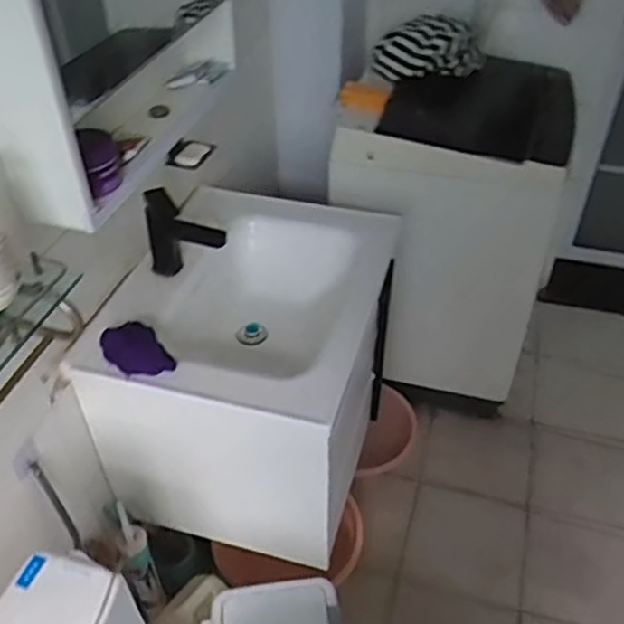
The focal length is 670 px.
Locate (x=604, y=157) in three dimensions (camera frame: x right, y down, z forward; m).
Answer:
(0.844, -0.445, 1.930)

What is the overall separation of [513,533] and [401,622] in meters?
0.582

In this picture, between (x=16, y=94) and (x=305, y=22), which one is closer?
(x=16, y=94)

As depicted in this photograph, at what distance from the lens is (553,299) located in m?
2.613

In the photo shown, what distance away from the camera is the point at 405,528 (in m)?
1.810

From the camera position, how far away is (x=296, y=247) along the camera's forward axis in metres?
1.461

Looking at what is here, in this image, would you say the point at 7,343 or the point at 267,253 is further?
the point at 267,253

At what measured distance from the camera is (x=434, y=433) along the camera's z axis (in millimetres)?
2069

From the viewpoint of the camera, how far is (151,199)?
123.4 centimetres

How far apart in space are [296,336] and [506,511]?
3.498 feet

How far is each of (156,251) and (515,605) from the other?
1.255 m

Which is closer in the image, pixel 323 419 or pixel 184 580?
pixel 323 419

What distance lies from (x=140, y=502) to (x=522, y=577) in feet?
3.227

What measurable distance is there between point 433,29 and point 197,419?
39.55 inches

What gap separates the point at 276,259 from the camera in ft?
4.827

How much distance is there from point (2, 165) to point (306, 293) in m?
0.728

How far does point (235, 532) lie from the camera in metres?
1.432

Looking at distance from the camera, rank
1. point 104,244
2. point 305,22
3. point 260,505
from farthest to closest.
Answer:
point 305,22 > point 260,505 > point 104,244

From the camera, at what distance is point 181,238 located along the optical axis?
1.289 m

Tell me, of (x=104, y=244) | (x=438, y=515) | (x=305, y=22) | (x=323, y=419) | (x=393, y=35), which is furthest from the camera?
(x=438, y=515)

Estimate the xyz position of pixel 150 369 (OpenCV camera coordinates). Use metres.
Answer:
(-0.269, 0.096, 1.116)

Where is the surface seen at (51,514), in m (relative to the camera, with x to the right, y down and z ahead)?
(-0.452, 0.350, 1.158)

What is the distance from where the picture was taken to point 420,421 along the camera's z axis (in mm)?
2038
